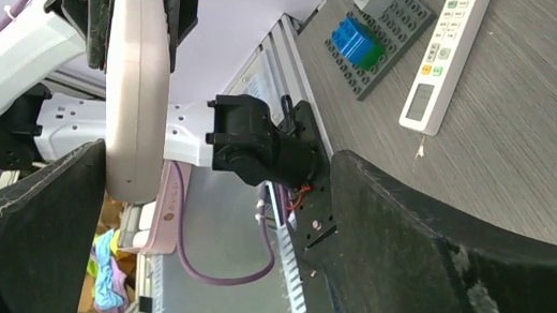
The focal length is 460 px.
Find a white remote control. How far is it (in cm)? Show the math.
Position in the image: (452, 39)
Edges: (427, 50), (463, 65)
Span in pixels = √((463 − 427)² + (65 − 50)²) = 39 px
Physical span ≈ 3.6 cm
Distance = focal length × physical span / span in pixels = 460 × 3.6 / 39 = 42.5 cm
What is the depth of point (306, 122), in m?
0.62
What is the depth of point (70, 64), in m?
0.82
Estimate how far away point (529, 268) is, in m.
0.05
